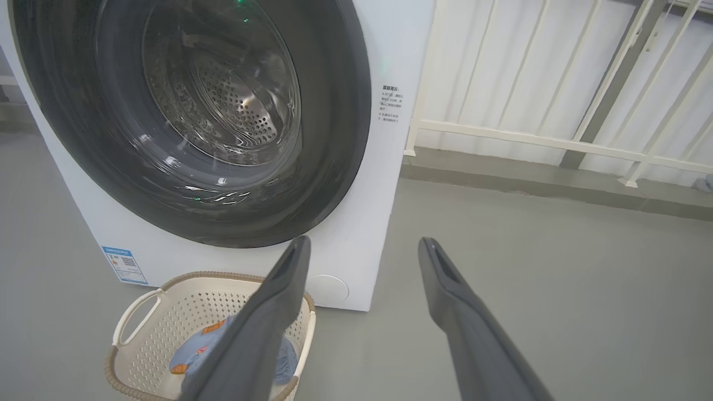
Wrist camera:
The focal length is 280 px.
Prompt: Give me the range from the camera to the point at (479, 88). Roughly is fine.
Response: Roughly 111 cm.

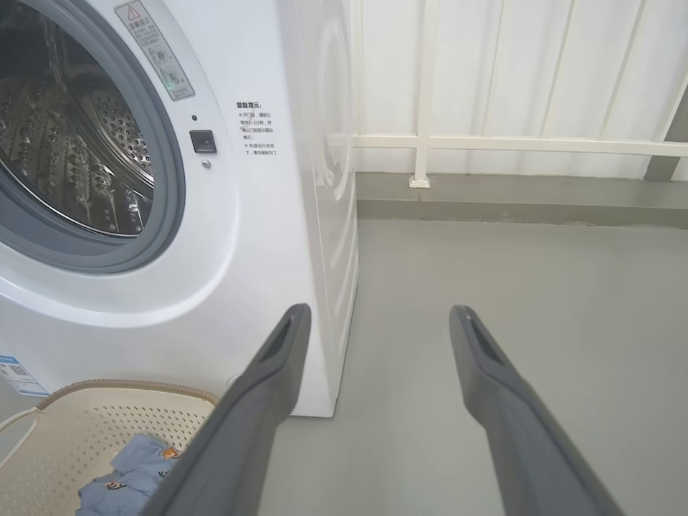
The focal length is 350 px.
Prompt: Give me the range from the camera to the point at (470, 190). Roughly is fine.
Response: Roughly 111 cm.

